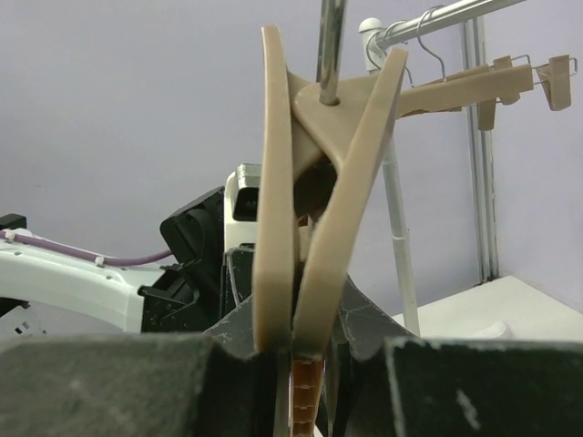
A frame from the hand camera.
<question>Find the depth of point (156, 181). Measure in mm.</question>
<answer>Approximately 734 millimetres.</answer>
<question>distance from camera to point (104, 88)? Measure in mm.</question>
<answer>Close to 682 millimetres.</answer>
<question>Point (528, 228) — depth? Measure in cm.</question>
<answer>78.3 centimetres or so.</answer>
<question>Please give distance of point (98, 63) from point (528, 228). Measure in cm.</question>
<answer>Just about 86.5 centimetres.</answer>
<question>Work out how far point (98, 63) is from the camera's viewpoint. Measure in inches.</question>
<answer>Roughly 26.4 inches from the viewpoint.</answer>
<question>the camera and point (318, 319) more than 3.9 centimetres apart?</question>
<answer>Yes</answer>
